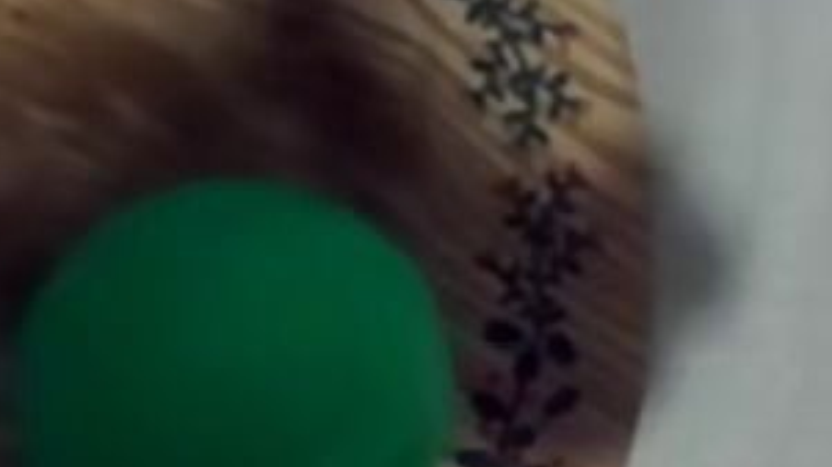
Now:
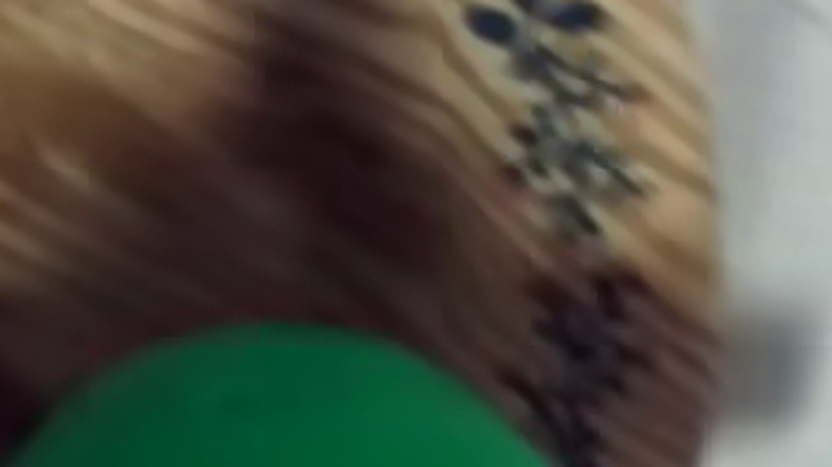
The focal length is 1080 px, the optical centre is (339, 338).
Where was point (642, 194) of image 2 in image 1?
[577, 108]
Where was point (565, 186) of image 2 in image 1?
[518, 106]
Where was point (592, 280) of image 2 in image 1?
[546, 180]
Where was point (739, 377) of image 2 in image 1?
[672, 257]
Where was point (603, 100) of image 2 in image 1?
[542, 36]
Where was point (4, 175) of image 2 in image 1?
[76, 114]
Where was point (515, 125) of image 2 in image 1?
[475, 59]
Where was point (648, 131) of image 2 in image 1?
[577, 56]
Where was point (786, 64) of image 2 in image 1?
[696, 4]
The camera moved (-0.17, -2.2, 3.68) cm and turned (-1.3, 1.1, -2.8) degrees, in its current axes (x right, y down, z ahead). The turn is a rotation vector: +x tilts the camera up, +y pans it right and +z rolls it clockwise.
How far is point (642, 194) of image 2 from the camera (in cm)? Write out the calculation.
Same point in image 1: (577, 108)
Lens distortion: too large to triangulate
Estimated depth: about 14.2 cm
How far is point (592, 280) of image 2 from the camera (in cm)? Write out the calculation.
Same point in image 1: (546, 180)
Lens distortion: small
Without the rotation = (546, 180) rotated by (1.3, -1.1, 2.8) degrees = (533, 165)
Parallax in y = 165 - 280 = -115 px
Pixels from centre = 165 - 338 = -173 px
Depth = (focal length * move down - pixels from centre * move ahead) / parallax = (1080 * (-2.2) - (-173) * 3.68) / (-115) = (-2376 - (-636.64)) / (-115) = -1739.36 / (-115) = 15.1 cm
